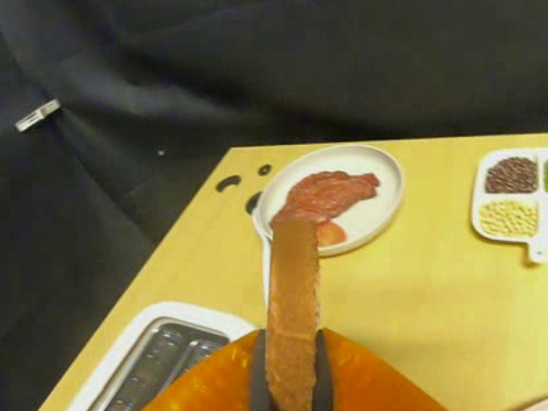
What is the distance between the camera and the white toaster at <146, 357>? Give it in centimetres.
27.8 centimetres
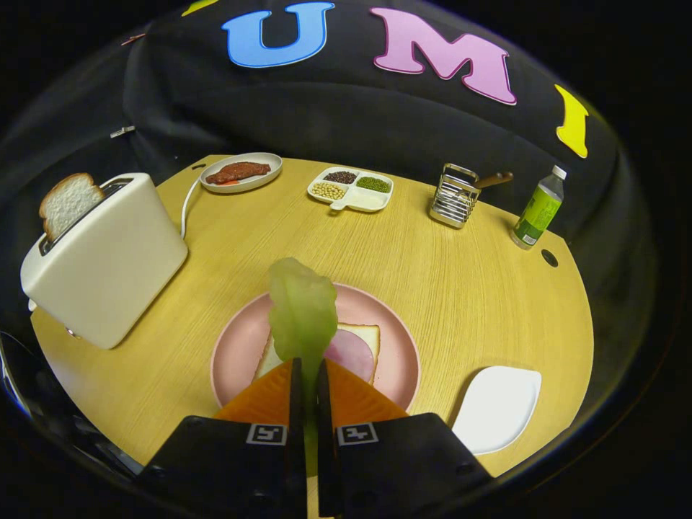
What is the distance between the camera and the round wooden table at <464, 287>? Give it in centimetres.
31.2 centimetres
